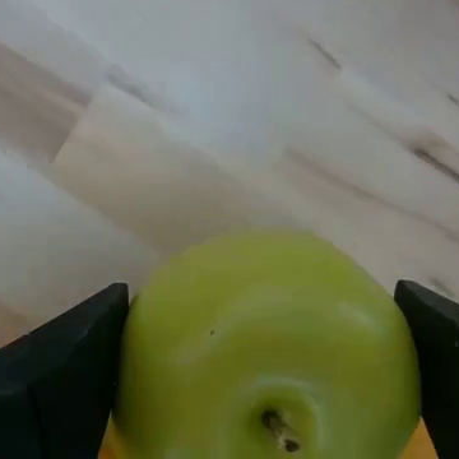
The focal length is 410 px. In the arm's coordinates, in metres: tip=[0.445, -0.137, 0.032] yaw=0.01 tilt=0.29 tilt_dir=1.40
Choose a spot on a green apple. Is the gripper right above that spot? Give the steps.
Green apple: pixel (268, 344)
Going straight down, the gripper lands at: (251, 301)
Error right in the picture: about -0.002 m
Error up in the picture: about 0.000 m
Picture right, in the arm's axes = (cos(yaw), sin(yaw)) = (cos(0.01), sin(0.01)) = (1.000, 0.010)
Picture up, in the arm's axes = (-sin(yaw), cos(yaw)) = (-0.010, 1.000)
Move = error right * picture right + error up * picture up = -0.002 * (1.000, 0.010) + 0.000 * (-0.010, 1.000) = (-0.002, 0.000) m
Target = tip + move = (0.445, -0.137) + (-0.002, 0.000) = (0.443, -0.137) m
Distance to move = sqrt((-0.002)^2 + 0.000^2) = 0.002 m
Lined up (within 0.02 m)? 0.002 < 0.02, so yes
